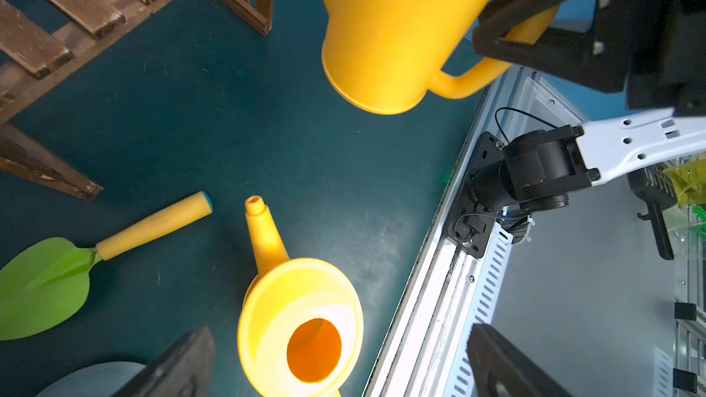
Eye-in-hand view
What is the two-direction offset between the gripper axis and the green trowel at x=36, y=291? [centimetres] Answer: Left by 25.4 cm and down by 9.5 cm
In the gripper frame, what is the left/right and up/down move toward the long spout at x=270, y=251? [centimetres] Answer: Left by 6.2 cm and down by 7.5 cm
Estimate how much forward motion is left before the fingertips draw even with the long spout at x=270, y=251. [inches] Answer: ~4.5 in
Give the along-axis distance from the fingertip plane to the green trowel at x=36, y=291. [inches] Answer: ~3.7 in
